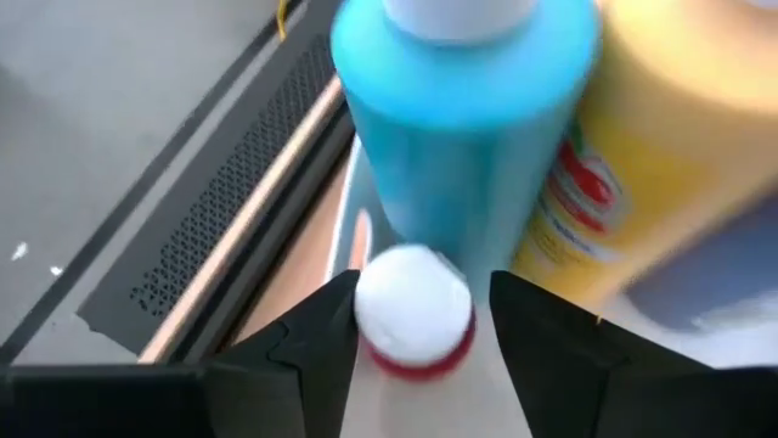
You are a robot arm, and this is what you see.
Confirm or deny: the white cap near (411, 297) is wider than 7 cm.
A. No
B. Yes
A
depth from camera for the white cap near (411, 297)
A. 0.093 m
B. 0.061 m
A
